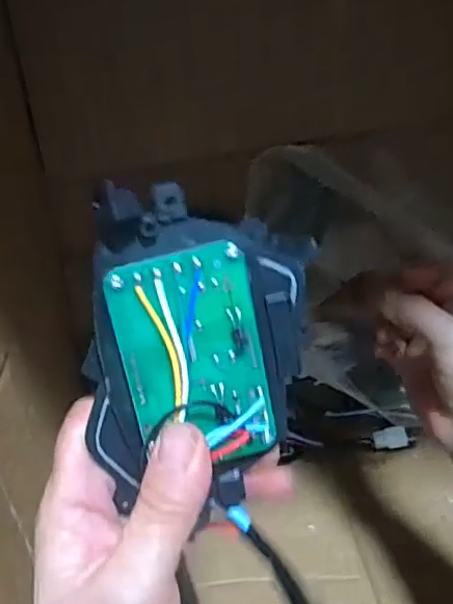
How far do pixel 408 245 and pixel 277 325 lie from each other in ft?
1.21

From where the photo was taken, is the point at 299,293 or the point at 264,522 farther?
the point at 264,522

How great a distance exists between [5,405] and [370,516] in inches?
14.42

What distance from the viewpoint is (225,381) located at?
0.683ft

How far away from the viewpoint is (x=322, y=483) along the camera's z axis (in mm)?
566

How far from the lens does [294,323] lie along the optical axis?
22.0 cm

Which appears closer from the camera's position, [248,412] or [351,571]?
[248,412]

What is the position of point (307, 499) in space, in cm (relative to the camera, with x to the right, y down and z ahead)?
(7.7, 18.9, 55.4)

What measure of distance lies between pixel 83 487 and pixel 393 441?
1.512ft

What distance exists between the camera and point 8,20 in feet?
1.57

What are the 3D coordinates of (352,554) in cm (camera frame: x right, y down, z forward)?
(10.9, 21.8, 49.7)

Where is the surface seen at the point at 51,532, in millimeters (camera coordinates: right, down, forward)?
(-60, 79, 190)

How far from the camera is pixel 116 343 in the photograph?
199 mm

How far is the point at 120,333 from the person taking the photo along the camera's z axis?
19.7 centimetres

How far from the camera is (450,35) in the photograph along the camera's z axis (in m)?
0.56

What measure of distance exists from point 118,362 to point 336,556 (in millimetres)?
381

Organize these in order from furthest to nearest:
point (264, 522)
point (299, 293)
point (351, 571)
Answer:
point (264, 522) > point (351, 571) > point (299, 293)

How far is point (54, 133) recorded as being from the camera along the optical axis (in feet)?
1.68

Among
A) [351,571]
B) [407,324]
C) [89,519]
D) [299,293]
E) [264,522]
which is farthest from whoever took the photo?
[264,522]

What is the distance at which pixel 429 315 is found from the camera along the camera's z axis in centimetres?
38.3

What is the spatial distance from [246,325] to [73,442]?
0.246 feet

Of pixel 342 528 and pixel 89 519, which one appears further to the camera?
pixel 342 528

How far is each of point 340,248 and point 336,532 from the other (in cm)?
24.9
